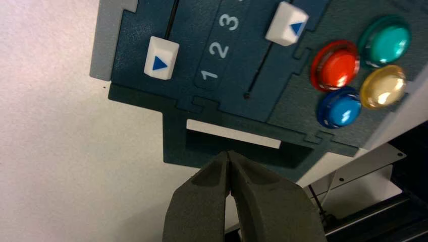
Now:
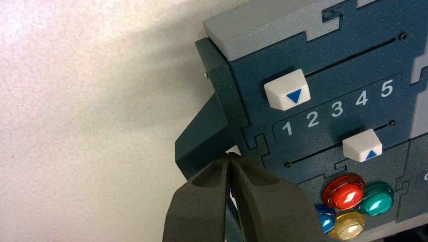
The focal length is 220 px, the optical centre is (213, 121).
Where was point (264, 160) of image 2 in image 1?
moved
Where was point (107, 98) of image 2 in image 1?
out of view
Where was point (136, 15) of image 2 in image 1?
out of view
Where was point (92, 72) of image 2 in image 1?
out of view
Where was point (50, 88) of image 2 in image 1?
out of view
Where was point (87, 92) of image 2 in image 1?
out of view
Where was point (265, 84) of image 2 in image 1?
moved
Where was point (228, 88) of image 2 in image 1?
moved
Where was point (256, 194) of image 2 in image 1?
on the gripper
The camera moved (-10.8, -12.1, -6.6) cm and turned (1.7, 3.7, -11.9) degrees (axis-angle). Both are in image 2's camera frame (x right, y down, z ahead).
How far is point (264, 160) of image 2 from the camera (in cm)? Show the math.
Same point in image 1: it moved, so can't triangulate
Depth by eye: about 13.7 cm
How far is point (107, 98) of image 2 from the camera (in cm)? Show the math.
Same point in image 1: out of view, so can't triangulate
Depth by eye: about 18.5 cm
